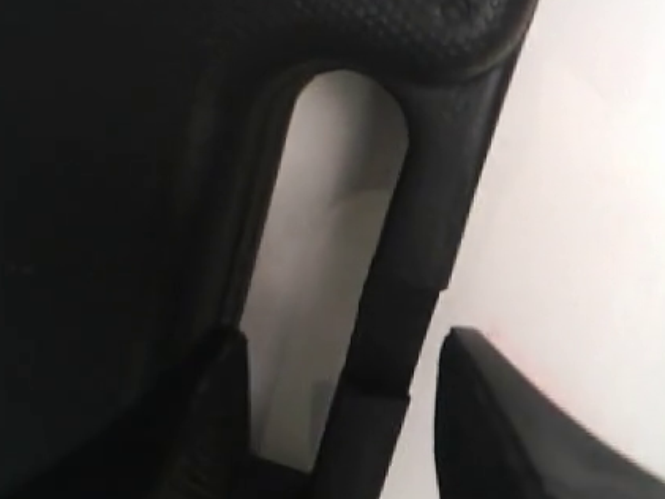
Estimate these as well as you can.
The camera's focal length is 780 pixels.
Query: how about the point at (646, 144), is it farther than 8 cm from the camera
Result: Yes
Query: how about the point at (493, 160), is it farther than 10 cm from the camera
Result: Yes
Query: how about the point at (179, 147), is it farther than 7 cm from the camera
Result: Yes
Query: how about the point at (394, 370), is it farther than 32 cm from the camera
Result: No
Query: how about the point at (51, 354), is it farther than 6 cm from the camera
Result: Yes
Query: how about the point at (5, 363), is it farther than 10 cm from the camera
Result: Yes
